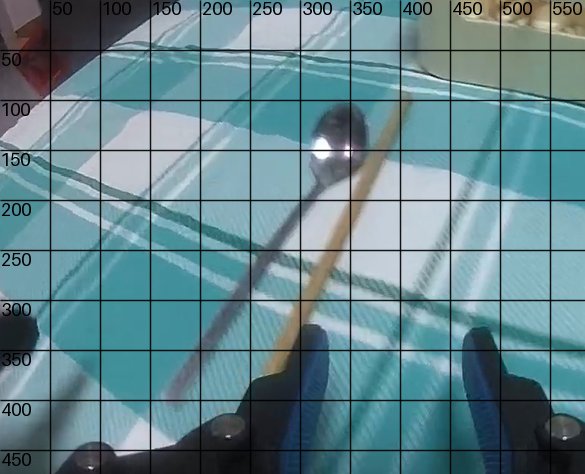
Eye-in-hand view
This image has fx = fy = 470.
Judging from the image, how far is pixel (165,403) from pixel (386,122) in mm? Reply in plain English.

As the crow flies, pixel (165,403) to pixel (386,122) is 195 millimeters.

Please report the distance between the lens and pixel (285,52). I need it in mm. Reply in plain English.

Pixel (285,52) appears at a camera distance of 354 millimeters.

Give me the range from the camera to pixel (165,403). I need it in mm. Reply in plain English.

Seen from the camera, pixel (165,403) lies at a depth of 178 millimeters.

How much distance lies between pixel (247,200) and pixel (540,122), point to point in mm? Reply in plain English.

Pixel (247,200) and pixel (540,122) are 173 millimeters apart.

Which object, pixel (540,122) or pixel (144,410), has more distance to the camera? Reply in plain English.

Between pixel (540,122) and pixel (144,410), the more distant from the lens is pixel (540,122).

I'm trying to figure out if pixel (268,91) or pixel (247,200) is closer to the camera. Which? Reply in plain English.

For pixel (268,91) versus pixel (247,200), closer to the camera is pixel (247,200).

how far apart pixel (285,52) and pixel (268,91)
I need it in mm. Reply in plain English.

The straight-line distance between pixel (285,52) and pixel (268,91) is 60 millimeters.

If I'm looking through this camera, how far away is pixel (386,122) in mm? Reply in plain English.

By my estimate, pixel (386,122) is 267 millimeters from the camera.

